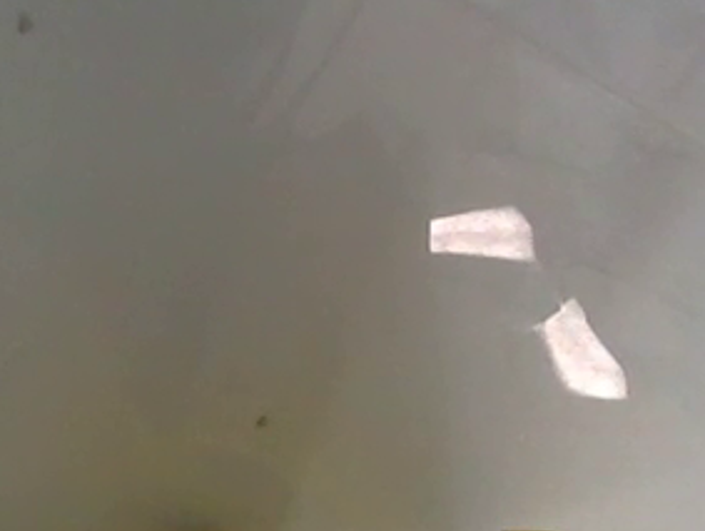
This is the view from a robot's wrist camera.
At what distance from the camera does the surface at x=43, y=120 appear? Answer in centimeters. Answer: 7.4 centimeters from the camera.
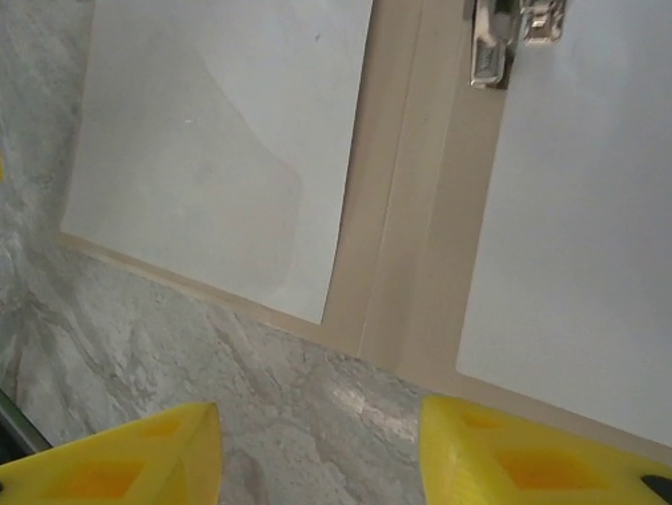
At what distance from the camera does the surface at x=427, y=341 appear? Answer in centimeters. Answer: 18.9 centimeters from the camera.
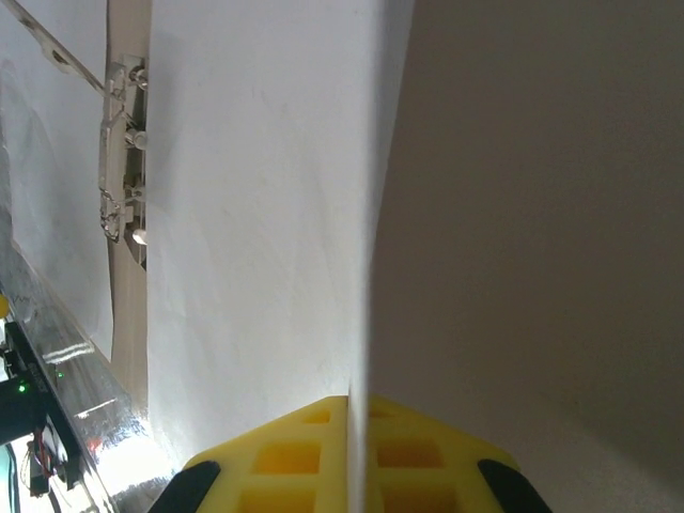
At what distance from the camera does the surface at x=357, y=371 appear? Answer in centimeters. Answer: 12.9 centimeters from the camera.
